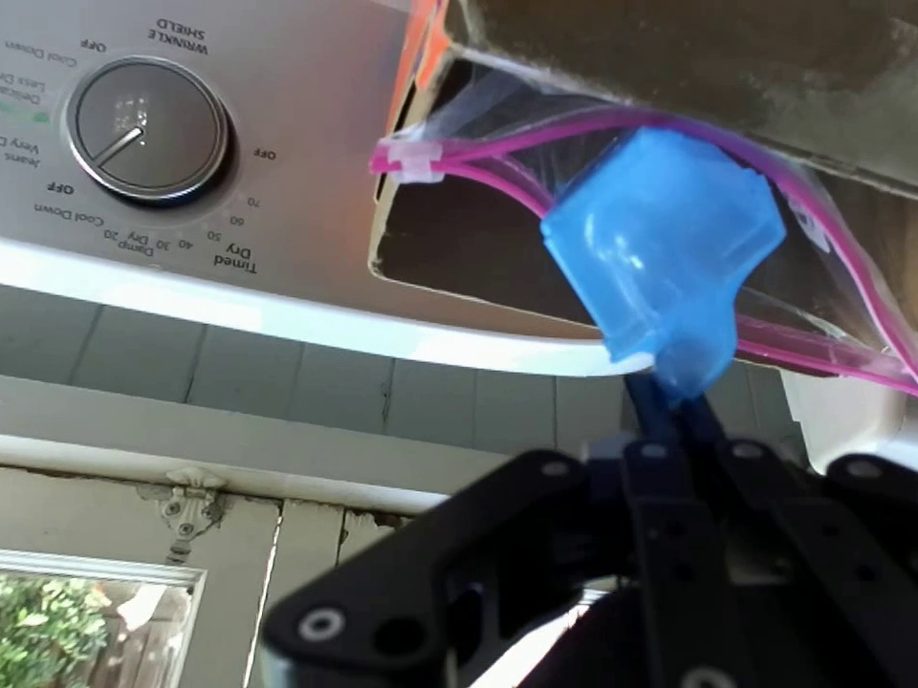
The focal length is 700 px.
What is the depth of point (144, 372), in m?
0.59
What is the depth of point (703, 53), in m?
0.21
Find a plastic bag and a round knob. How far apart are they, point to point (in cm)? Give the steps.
Plastic bag: pixel (516, 137), depth ≈ 19.5 cm
Round knob: pixel (146, 116), depth ≈ 32.7 cm
Offset in the image plane ≈ 18.1 cm
Depth offset = 32.7 - 19.5 = 13.2 cm
Straight-line distance = √(offset in the image plane² + depth offset²) = √(18.1² + 13.2²) = 22.4 cm
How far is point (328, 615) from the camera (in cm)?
8.7
